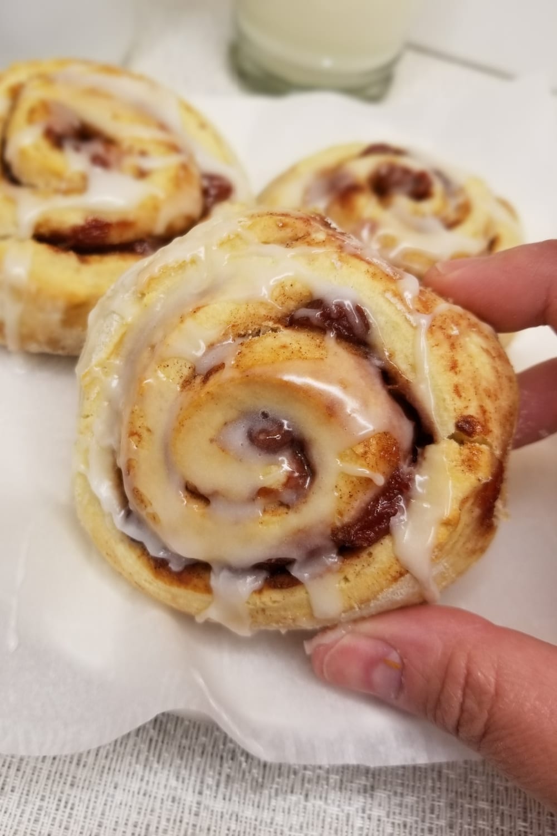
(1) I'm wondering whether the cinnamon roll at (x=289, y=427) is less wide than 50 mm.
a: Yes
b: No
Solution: b
